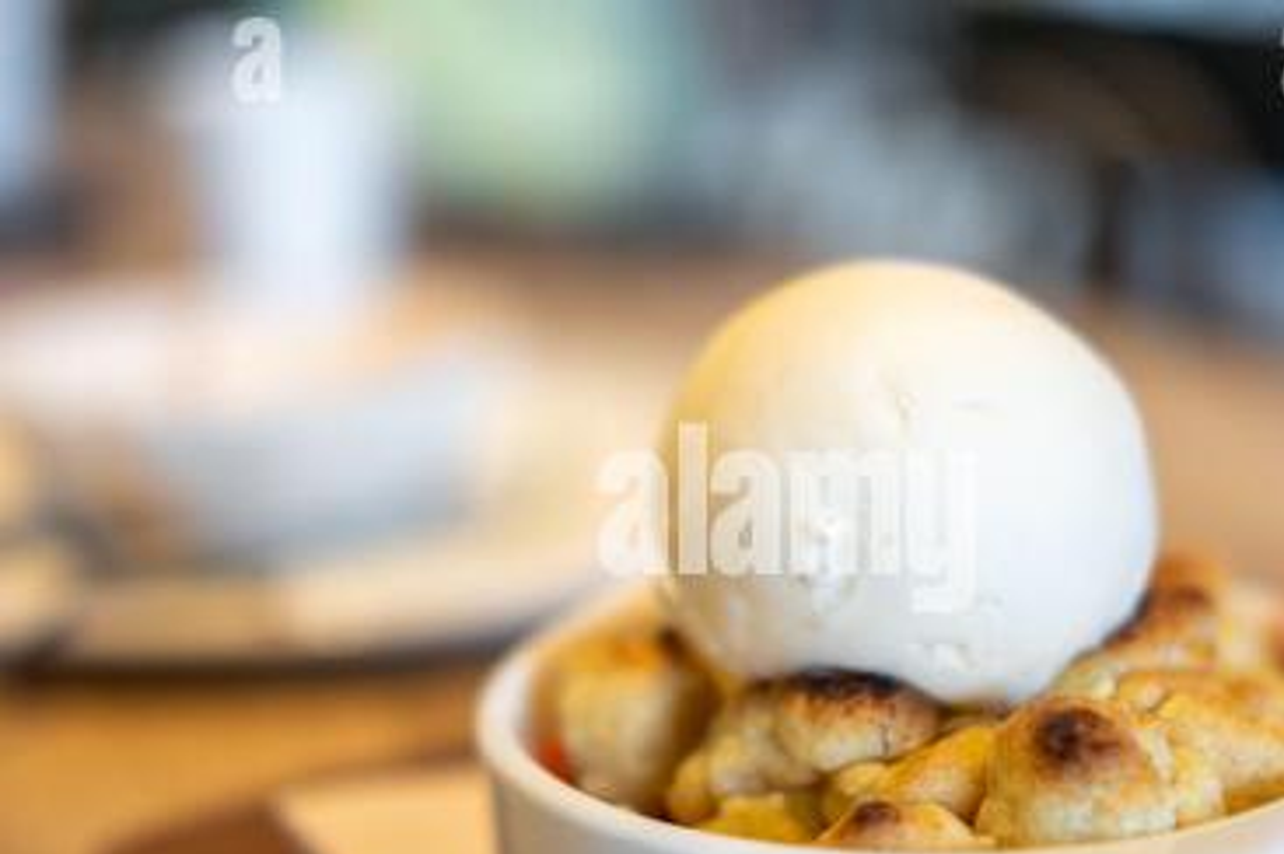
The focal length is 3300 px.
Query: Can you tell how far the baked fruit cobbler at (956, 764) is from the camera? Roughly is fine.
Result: 387 millimetres.
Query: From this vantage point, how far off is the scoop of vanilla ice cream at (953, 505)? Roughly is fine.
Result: 398 millimetres.
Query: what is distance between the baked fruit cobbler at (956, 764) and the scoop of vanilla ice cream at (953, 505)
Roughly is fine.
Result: 33 millimetres.
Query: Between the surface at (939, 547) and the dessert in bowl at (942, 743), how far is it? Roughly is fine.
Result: 24 millimetres.
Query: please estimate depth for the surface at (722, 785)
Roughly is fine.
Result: 400 millimetres.
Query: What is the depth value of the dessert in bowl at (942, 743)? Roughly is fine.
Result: 392 millimetres.
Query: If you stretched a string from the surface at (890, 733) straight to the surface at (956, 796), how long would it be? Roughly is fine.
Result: 14 millimetres.
